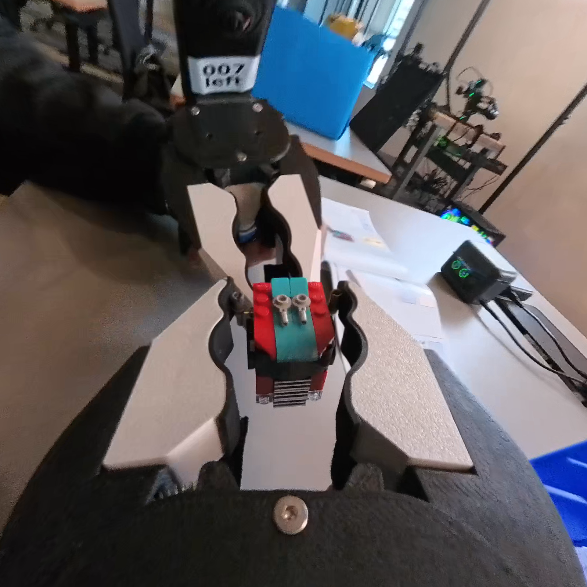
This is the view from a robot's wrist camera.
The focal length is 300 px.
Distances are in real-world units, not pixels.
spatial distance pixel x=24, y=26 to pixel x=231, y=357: 485.0 centimetres
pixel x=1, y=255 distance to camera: 20.1 centimetres
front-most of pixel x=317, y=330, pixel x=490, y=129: pixel x=317, y=330
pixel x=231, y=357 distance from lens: 20.8 centimetres
